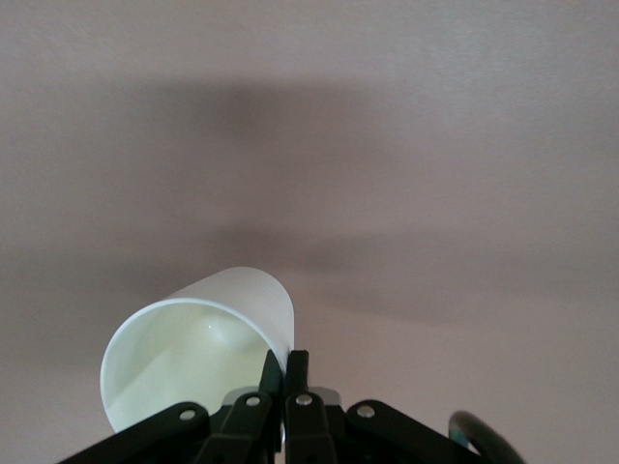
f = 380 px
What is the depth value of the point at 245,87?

about 23.7 cm

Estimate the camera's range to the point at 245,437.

about 9.4 cm

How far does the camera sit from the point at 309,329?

about 30.0 cm

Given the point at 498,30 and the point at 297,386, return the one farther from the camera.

the point at 498,30

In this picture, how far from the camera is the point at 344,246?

about 27.1 cm

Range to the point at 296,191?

about 25.9 cm

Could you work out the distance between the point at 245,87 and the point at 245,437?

about 20.5 cm

